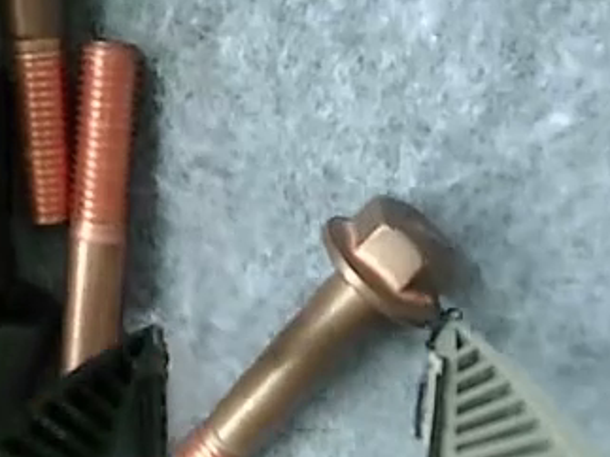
1. Looking at this photo, is pixel <463, 393> or pixel <148, 144> farther from where the picture was taken?
I'd go with pixel <148, 144>.
2. How far away from the viewer does pixel <33, 129> sit (cm)?
Roughly 12.7 centimeters.
3. What's the range from the camera to the copper bolt at pixel <291, 361> (cm)?
The camera is 13.0 centimeters from the copper bolt at pixel <291, 361>.
4. I'd like the distance from the camera to pixel <82, 280>. (Unit: cm)
Approximately 13.0 centimeters.
5. Please estimate how far the copper bolt at pixel <291, 361> lies from pixel <82, 280>. (Unit: cm)
About 3.5 centimeters, straight-line.
6. If you stretched a string from pixel <463, 393> straight to pixel <33, 129>, how long would it be (cm)?
~7.3 centimeters
7. What distance separates pixel <535, 320> from the camera (cm)?
Close to 13.1 centimeters.
8. Depth of pixel <408, 437> from the viewer (cm)?
13.8 centimeters or so.
